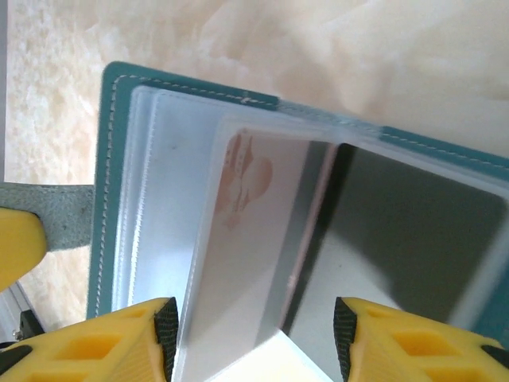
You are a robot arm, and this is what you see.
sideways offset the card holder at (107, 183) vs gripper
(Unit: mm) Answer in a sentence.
It's 45 mm to the left.
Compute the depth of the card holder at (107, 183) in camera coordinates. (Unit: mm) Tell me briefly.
Estimated at 95 mm.
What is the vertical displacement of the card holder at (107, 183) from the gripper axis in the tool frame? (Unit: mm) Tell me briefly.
Approximately 34 mm up.
